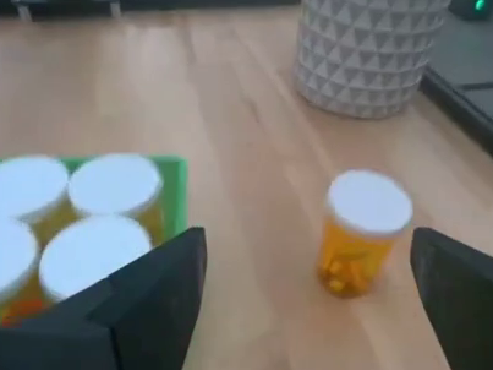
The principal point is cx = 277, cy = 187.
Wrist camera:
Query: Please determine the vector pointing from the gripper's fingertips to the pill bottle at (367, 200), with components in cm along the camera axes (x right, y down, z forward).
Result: [3.9, -1.1, 10.2]
